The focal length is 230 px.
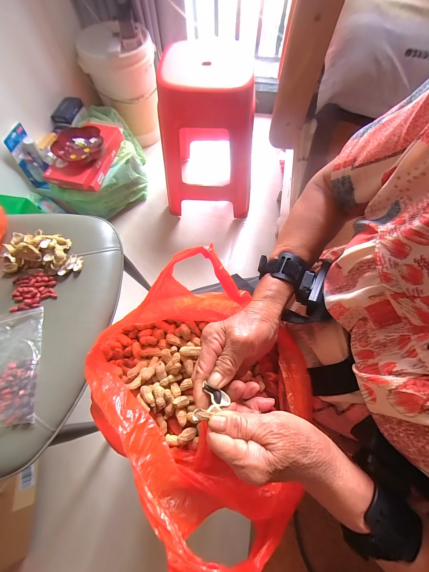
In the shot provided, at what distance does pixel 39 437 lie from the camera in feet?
1.130

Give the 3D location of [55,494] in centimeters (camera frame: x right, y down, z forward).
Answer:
(-45.6, 59.7, 64.9)

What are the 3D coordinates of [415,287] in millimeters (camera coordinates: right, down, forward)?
(149, 1, 167)

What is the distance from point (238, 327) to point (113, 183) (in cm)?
89.0

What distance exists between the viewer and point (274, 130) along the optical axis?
0.740 metres

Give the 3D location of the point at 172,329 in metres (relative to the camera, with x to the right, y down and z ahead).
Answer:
(-0.067, 0.070, 0.363)

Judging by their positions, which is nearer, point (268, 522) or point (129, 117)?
point (268, 522)

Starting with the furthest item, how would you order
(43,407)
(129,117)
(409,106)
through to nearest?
(129,117), (43,407), (409,106)

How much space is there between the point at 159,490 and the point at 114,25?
4.900ft

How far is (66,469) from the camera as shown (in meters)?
0.674

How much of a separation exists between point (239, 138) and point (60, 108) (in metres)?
0.782

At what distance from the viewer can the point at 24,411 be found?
1.105ft

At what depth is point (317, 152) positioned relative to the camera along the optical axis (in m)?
0.671

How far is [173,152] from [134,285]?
19.87 inches

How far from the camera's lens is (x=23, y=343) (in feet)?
1.239

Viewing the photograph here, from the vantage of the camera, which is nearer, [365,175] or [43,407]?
[365,175]

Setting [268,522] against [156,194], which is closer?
[268,522]

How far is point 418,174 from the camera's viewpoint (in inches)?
6.89

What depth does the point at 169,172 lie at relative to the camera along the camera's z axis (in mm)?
908

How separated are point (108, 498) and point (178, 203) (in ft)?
3.463

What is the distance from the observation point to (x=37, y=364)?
1.211 feet

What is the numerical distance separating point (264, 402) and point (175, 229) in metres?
0.862

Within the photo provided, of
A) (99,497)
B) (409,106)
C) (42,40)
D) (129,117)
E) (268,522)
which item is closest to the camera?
(409,106)
